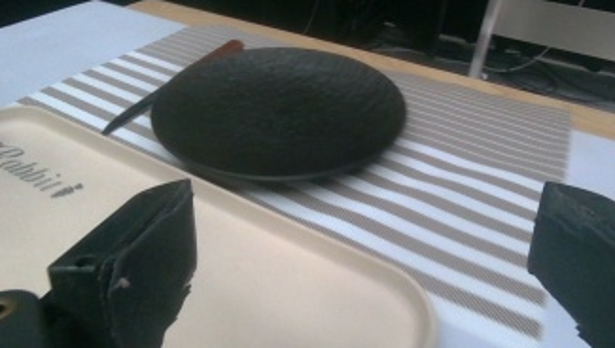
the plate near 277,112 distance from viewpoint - 361 millimeters
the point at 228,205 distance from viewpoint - 269 millimeters
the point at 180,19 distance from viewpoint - 599 millimeters
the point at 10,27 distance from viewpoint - 523 millimeters
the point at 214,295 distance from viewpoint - 224 millimeters
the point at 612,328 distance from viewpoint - 68 millimeters
